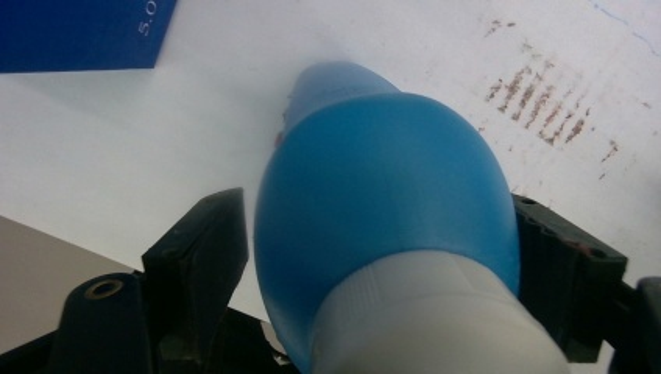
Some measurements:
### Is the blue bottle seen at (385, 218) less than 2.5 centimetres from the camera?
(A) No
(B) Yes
A

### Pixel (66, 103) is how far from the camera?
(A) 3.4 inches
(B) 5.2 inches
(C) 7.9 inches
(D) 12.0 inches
C

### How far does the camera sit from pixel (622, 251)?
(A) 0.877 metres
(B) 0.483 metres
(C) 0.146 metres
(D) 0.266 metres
D

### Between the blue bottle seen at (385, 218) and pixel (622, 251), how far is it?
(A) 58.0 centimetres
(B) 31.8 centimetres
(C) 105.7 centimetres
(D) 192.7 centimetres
B

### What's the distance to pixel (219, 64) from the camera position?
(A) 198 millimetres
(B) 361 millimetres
A

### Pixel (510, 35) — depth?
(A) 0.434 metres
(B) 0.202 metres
B

